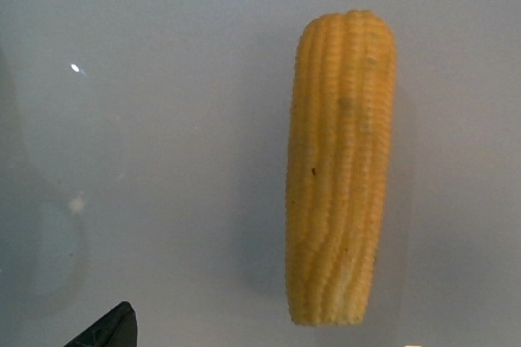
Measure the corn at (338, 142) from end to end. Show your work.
Physical size: about 13.8 cm
Endpoints: (325, 323), (349, 12)
Size in pixels = sqrt((349 - 325)^2 + (323 - 12)^2) = 312 px
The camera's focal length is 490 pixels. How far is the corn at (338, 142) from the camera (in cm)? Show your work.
Depth = focal length * physical size / size in pixels = 490 * 13.8 / 312 = 21.7 cm
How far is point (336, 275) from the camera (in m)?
0.210
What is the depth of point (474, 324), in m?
0.252
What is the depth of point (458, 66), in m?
0.276
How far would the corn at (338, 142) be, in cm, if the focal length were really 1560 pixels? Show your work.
Depth = focal length * physical size / size in pixels = 1560 * 13.8 / 312 = 69.0 cm
